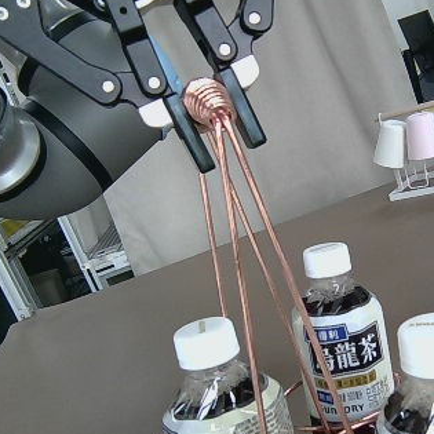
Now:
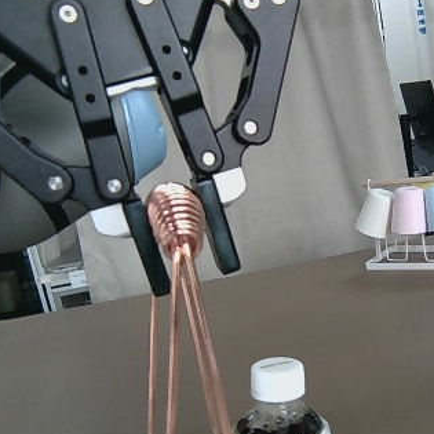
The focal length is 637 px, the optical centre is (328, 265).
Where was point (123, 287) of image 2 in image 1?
[162, 260]
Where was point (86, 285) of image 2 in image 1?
[128, 265]
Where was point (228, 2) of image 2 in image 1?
out of view
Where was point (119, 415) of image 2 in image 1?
hidden
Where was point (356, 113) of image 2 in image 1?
[358, 54]
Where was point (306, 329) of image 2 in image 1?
hidden
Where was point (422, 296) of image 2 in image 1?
out of view
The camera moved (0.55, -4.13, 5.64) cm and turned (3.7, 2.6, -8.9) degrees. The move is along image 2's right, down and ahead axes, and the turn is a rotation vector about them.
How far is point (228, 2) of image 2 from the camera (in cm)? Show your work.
Match in image 1: out of view, so can't triangulate
Depth ≈ 22.7 cm
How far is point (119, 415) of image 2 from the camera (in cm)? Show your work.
Match in image 1: hidden, so can't triangulate
Depth ≈ 84.3 cm
